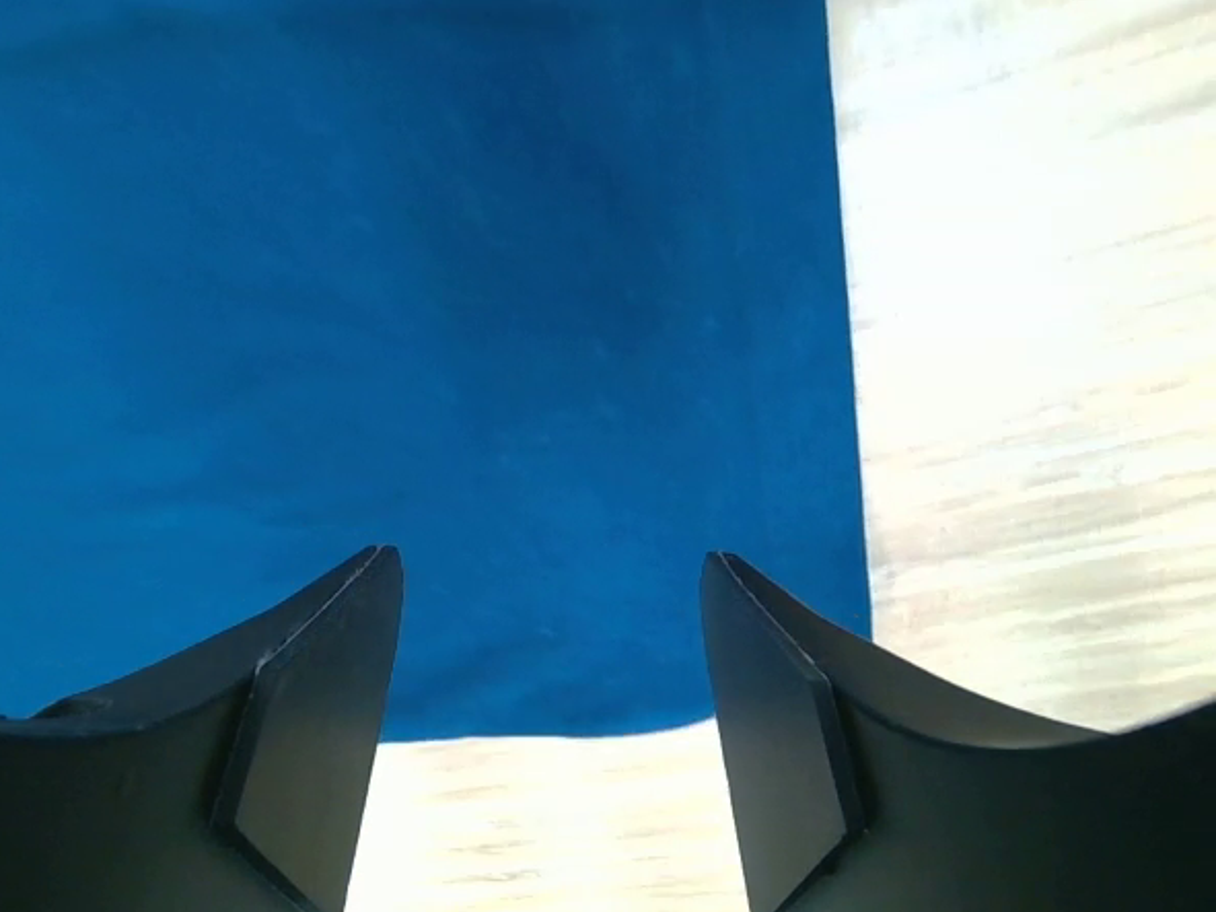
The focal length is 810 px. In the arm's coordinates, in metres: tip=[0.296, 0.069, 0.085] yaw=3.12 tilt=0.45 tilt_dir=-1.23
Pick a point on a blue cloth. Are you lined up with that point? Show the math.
Blue cloth: pixel (295, 272)
Going straight down, the gripper lands at: (596, 421)
Gap right in the picture ≈ -0.078 m
Gap up in the picture ≈ 0.036 m
Picture right, in the arm's axes = (cos(yaw), sin(yaw)) = (cos(3.12), sin(3.12)) = (-1.000, 0.022)
Picture up, in the arm's axes = (-sin(yaw), cos(yaw)) = (-0.022, -1.000)
Move = gap right · picture right + gap up · picture up = -0.078 · (-1.000, 0.022) + 0.036 · (-0.022, -1.000) = (0.077, -0.038) m
Target = tip + move = (0.296, 0.069) + (0.077, -0.038) = (0.373, 0.031) m
Length of the move = √(0.077² + (-0.038)²) = 0.086 m
Lined up (within 0.02 m)? 0.086 ≥ 0.02, so no
